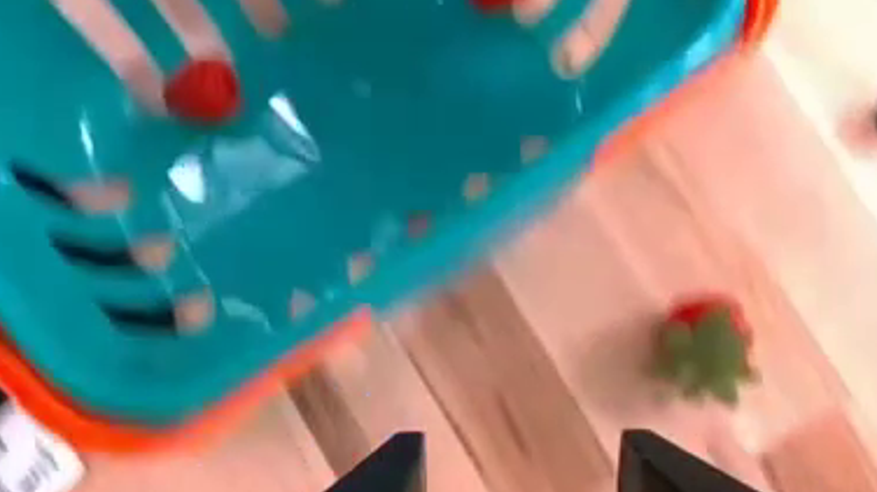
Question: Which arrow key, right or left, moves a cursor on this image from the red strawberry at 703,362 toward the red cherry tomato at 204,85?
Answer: left

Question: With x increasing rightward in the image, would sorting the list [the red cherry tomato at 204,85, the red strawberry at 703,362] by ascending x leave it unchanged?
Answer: yes

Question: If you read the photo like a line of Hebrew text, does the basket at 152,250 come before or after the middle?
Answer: after

